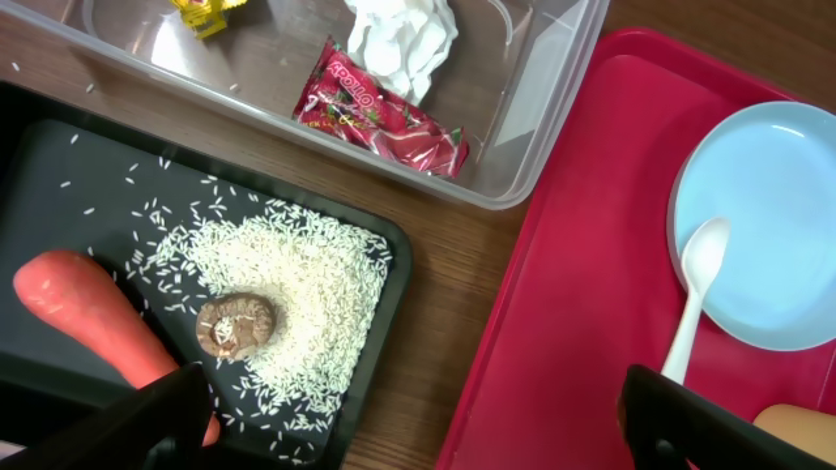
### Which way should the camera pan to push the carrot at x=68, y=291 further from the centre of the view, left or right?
right

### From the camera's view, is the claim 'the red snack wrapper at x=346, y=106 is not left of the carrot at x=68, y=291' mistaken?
no

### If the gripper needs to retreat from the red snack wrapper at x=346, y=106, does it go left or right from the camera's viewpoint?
right

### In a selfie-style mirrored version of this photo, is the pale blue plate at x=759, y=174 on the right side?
no

